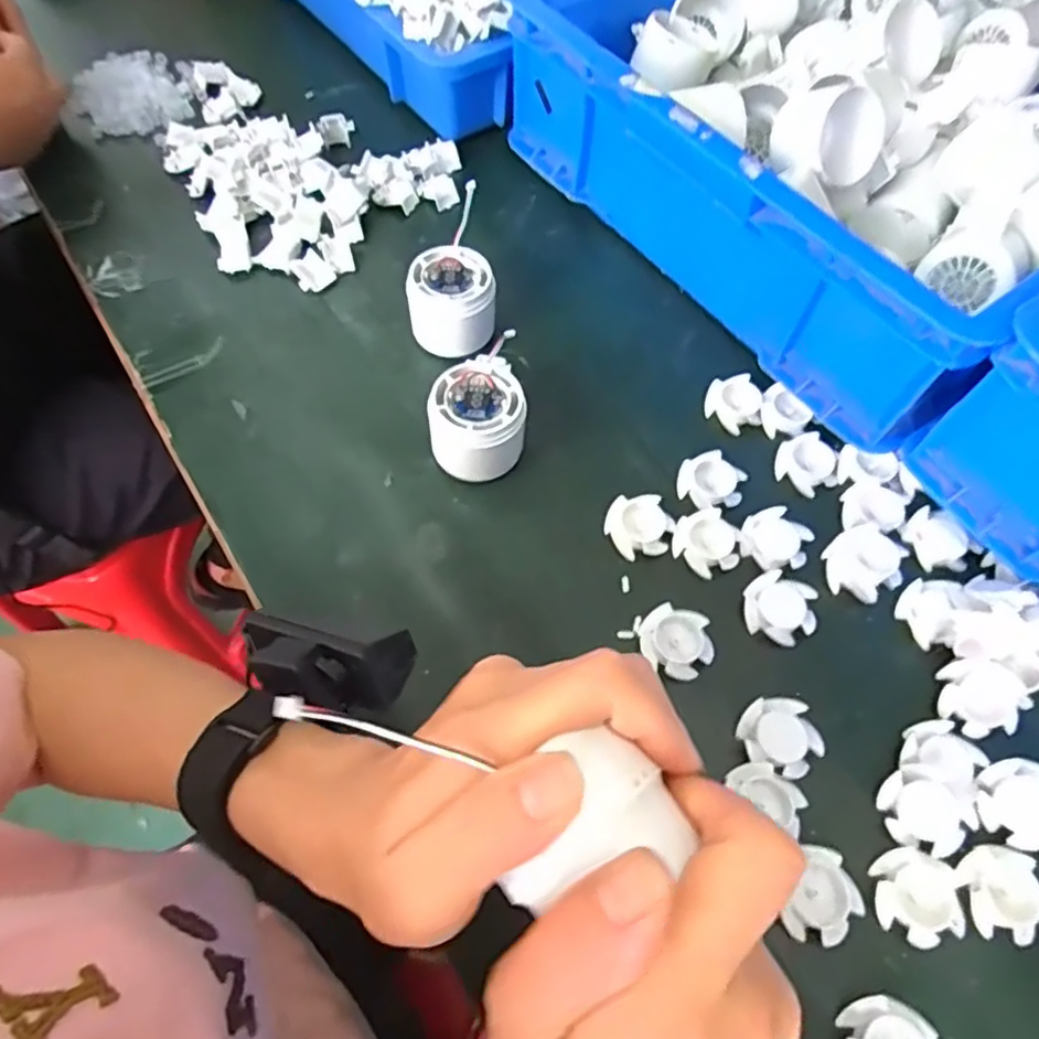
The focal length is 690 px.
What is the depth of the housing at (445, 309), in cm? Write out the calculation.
Endpoints: (451, 245), (450, 359)
Physical span: about 8.0 cm
Apparent span = sqrt((451 - 450)^2 + (359 - 245)^2) = 114 px
Depth = focal length * physical span / apparent span = 690 * 8.0 / 114 = 48.4 cm
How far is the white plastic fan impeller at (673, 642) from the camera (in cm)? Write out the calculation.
Endpoints: (638, 644), (713, 644)
Physical span: about 4.3 cm
Apparent span = 713 - 638 = 75 px
Depth = focal length * physical span / apparent span = 690 * 4.3 / 75 = 39.6 cm
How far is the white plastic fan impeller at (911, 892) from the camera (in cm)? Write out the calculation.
Endpoints: (915, 849), (915, 948)
Physical span: about 4.8 cm
Apparent span = 948 - 849 = 99 px
Depth = focal length * physical span / apparent span = 690 * 4.8 / 99 = 33.5 cm
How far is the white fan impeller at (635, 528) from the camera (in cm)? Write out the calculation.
Endpoints: (603, 525), (675, 525)
Physical span: about 4.4 cm
Apparent span = 675 - 603 = 72 px
Depth = focal length * physical span / apparent span = 690 * 4.4 / 72 = 42.2 cm
